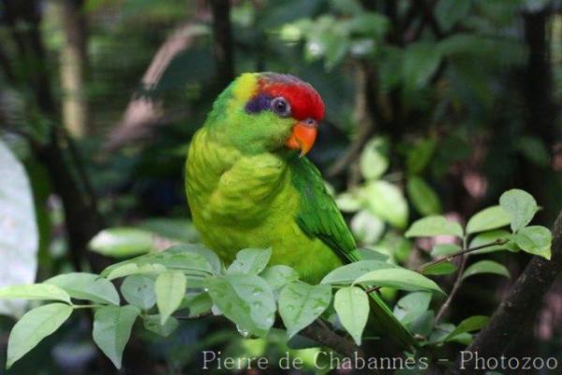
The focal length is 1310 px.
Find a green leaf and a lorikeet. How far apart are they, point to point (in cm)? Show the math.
Green leaf: pixel (169, 262), depth ≈ 57.6 cm
Lorikeet: pixel (270, 181), depth ≈ 77.3 cm
Offset in the image plane ≈ 5.6 cm
Depth offset = 77.3 - 57.6 = 19.7 cm
Straight-line distance = √(offset in the image plane² + depth offset²) = √(5.6² + 19.7²) = 20.5 cm
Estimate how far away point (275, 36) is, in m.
1.03
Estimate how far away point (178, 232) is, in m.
0.92
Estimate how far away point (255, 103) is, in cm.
77.3
